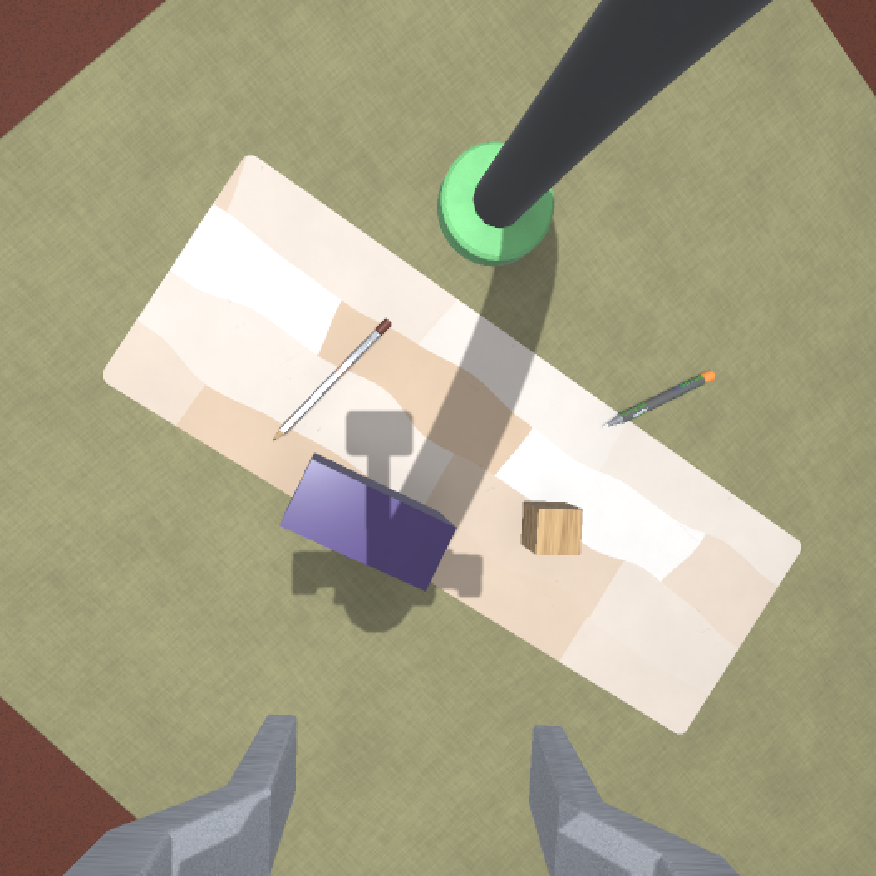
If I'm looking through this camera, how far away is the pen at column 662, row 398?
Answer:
0.500m
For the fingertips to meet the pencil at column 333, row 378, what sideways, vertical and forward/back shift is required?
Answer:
left by 0.064m, up by 0.113m, forward by 0.310m
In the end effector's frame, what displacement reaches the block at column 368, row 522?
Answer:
left by 0.033m, up by 0.012m, forward by 0.253m
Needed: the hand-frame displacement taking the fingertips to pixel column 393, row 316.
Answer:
left by 0.018m, up by 0.162m, forward by 0.325m
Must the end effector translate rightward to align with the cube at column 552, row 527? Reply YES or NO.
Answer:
YES
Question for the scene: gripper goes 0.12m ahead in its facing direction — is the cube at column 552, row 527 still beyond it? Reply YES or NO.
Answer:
YES
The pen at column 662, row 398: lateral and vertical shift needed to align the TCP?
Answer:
right by 0.206m, up by 0.097m
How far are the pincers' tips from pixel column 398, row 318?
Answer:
0.363m
